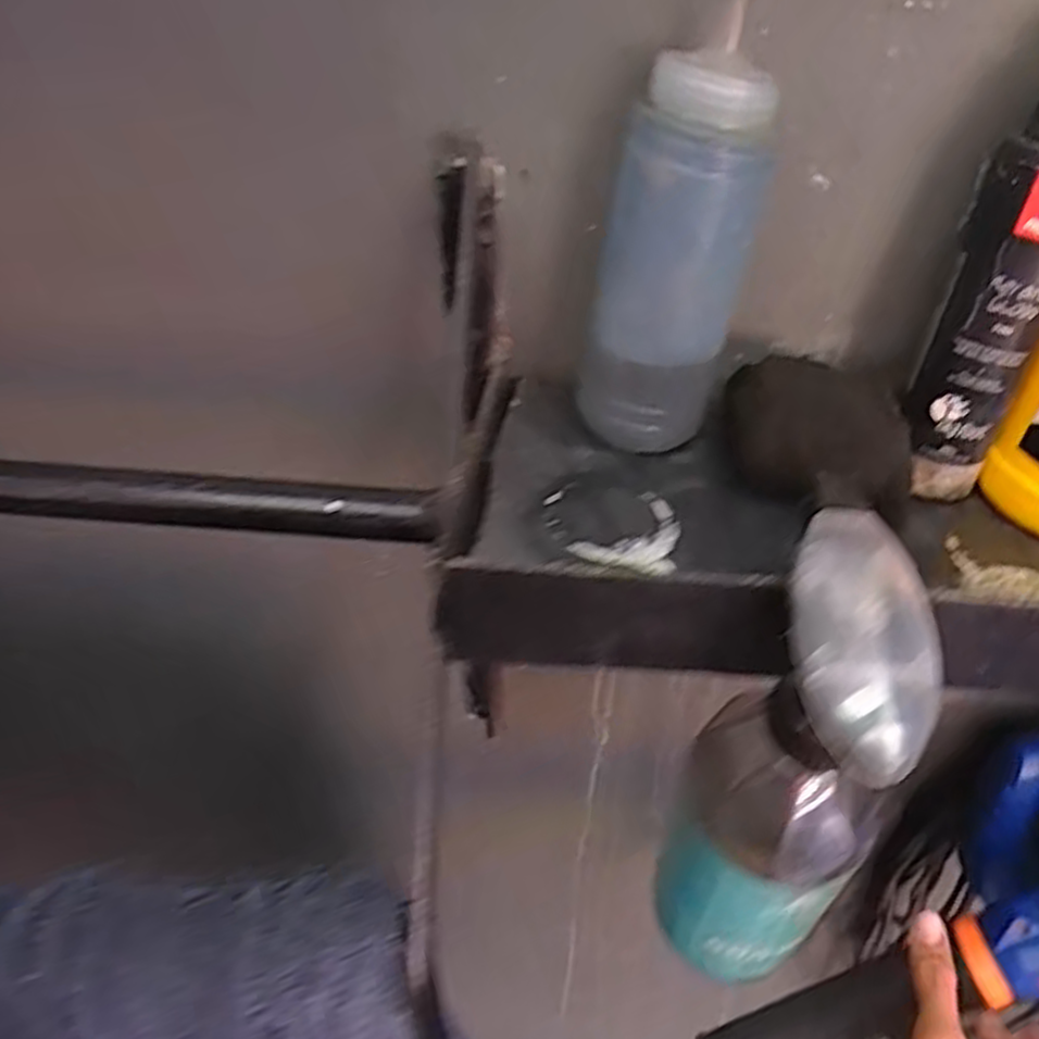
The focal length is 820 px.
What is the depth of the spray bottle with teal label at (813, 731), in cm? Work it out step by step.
Endpoints: (906, 551), (691, 967)
Actual size ≈ 16.4 cm
Size in the image = √((906 − 691)² + (967 − 551)²) = 468 px
Depth = focal length × actual size / size in the image = 820 × 16.4 / 468 = 28.7 cm
